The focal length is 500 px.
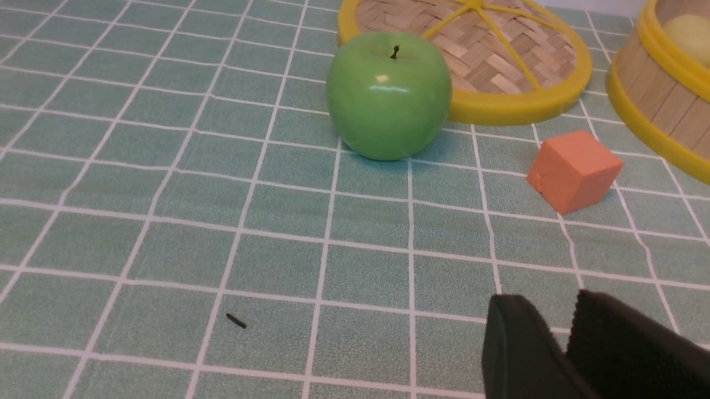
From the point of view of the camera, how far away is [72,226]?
0.263 m

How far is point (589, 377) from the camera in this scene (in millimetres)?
107

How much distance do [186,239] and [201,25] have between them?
0.229 m

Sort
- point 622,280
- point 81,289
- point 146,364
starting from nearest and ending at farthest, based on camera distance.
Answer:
point 146,364 → point 81,289 → point 622,280

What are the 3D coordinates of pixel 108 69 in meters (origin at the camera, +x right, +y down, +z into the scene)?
(-0.178, -0.098, 0.360)

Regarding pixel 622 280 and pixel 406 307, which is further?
pixel 622 280

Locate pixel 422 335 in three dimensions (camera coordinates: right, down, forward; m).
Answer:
(0.031, 0.064, 0.245)

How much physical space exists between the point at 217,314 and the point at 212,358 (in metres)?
0.022

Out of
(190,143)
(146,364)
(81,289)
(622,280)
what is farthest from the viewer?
(190,143)

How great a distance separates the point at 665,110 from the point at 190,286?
0.341m

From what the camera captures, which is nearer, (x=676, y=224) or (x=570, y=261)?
(x=570, y=261)

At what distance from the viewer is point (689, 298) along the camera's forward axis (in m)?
0.283

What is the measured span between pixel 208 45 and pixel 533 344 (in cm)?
37.3

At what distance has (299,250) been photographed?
27.1 cm

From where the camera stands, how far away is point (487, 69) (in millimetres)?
379

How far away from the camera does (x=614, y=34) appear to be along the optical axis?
19.62 inches

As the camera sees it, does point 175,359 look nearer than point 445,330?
Yes

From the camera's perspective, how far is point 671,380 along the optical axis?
8.6 cm

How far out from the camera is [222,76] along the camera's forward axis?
37.2cm

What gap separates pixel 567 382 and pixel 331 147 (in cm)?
26.2

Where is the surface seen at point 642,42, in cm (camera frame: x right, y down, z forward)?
(21.4, -12.3, 37.8)

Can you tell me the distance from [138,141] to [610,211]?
303mm

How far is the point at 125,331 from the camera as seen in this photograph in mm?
228
